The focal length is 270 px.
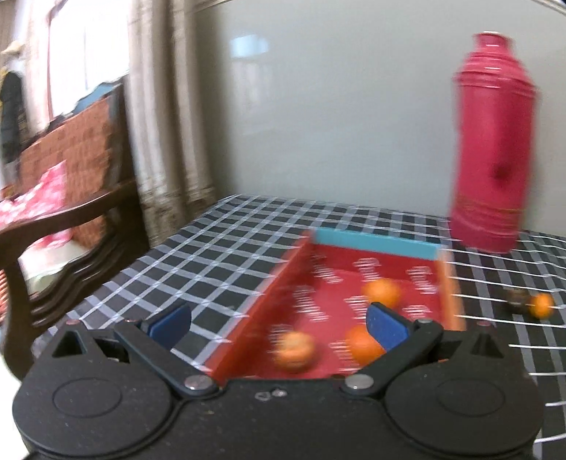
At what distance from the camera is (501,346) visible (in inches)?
2.49

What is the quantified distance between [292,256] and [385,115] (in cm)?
37.6

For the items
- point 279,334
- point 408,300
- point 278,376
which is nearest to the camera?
point 278,376

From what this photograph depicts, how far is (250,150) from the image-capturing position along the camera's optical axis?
64.4cm

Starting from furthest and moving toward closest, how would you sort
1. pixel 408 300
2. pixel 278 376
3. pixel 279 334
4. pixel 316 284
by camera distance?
pixel 316 284 → pixel 408 300 → pixel 279 334 → pixel 278 376

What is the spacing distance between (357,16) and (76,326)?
2.049 ft

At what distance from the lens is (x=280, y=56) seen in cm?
51.7

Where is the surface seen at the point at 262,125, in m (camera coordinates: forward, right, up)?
(0.605, -0.047, 0.244)

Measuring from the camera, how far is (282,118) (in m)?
0.577

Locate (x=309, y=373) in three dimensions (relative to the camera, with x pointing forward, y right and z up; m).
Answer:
(0.211, 0.023, -0.124)

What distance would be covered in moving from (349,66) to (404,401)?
0.572 m

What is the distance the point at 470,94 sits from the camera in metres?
0.304

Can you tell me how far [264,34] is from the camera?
50.7 centimetres

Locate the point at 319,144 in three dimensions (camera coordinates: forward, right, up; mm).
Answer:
(567, 78, 184)

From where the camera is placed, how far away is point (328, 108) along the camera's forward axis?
526 mm

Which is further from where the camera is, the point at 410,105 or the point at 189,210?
the point at 189,210

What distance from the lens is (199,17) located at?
1.766ft

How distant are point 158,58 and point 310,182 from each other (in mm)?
467

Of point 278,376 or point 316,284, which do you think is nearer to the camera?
point 278,376

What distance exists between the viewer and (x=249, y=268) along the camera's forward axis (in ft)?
1.210

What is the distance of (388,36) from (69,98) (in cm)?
161.2

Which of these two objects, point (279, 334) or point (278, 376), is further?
point (279, 334)

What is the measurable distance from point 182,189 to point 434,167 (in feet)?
1.878
